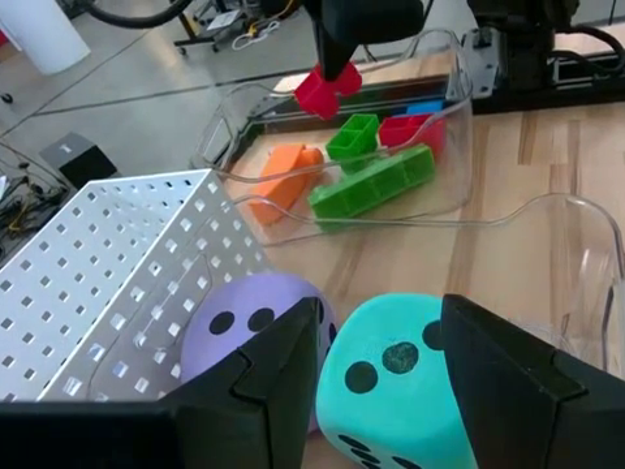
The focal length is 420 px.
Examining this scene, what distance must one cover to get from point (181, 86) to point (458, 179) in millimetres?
3868

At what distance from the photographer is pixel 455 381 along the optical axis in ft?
0.300

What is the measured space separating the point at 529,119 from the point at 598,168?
105mm

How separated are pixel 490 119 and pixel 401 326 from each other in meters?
0.331

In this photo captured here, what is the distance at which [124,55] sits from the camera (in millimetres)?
5262

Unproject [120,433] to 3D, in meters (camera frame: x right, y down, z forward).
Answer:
(-0.016, 0.017, 0.036)

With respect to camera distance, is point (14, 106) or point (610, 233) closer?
point (610, 233)

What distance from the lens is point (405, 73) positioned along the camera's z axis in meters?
0.560

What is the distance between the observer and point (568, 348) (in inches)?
9.99

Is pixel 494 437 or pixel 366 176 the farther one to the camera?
pixel 366 176

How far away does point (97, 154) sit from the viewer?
3.001 metres

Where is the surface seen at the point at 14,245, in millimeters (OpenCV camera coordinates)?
(-1875, 70, 2792)

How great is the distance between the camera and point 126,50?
210.28 inches

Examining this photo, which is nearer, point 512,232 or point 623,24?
point 512,232

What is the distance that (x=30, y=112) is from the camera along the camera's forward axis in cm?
478.2

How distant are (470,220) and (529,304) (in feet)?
0.318

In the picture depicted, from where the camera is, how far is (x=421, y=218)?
1.259ft
